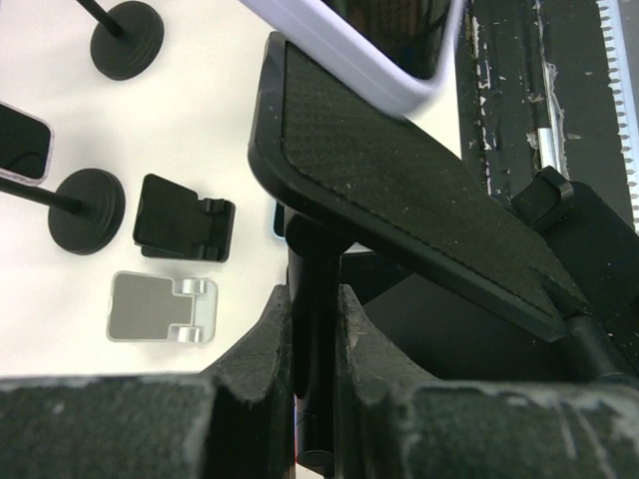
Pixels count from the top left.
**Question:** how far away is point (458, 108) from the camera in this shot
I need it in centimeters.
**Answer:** 43.0cm

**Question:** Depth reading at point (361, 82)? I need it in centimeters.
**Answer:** 12.1cm

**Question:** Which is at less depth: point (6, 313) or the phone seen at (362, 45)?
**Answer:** the phone seen at (362, 45)

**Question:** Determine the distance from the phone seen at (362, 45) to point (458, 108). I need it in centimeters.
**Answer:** 35.0cm

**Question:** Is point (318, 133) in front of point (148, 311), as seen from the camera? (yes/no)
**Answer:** yes

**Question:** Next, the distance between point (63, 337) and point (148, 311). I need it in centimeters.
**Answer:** 19.2cm

